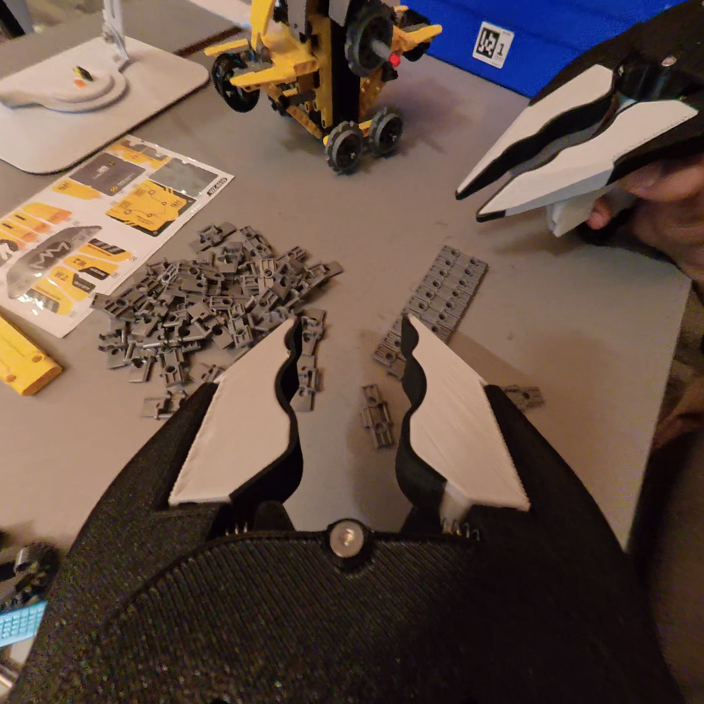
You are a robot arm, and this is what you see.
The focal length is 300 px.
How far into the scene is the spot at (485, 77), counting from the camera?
Its depth is about 14.5 inches.
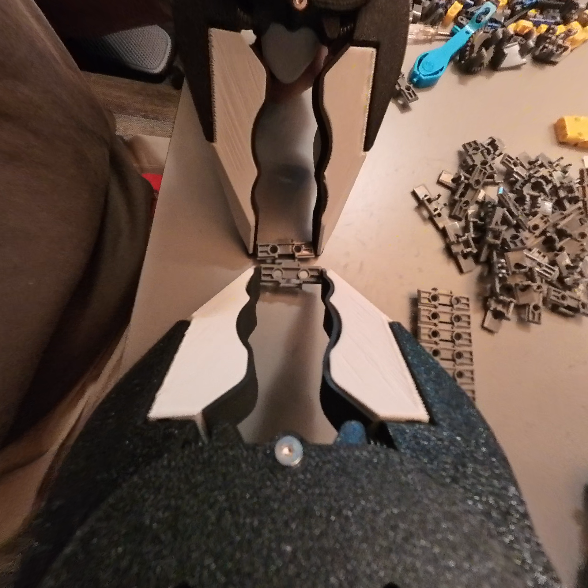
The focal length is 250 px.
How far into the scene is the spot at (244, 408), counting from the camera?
Its depth is about 2.8 inches.
